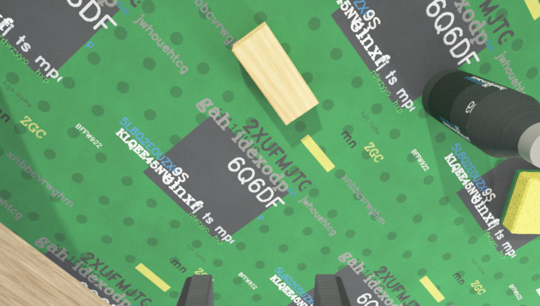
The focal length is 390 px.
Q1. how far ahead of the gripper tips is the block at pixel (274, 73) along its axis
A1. approx. 0.222 metres

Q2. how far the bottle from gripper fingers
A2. approx. 0.238 metres

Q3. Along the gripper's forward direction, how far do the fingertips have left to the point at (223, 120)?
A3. approx. 0.260 metres

